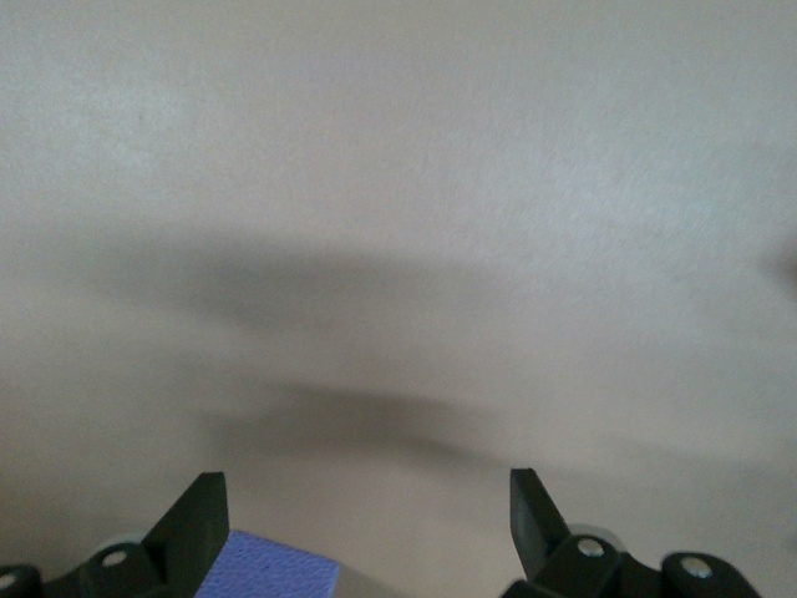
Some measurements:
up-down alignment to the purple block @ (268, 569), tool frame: 7.7 centimeters down
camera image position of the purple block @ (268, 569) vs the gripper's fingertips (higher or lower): lower
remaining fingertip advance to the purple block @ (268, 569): 5.9 centimeters
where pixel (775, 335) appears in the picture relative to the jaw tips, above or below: above
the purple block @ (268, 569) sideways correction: 5.3 centimeters left
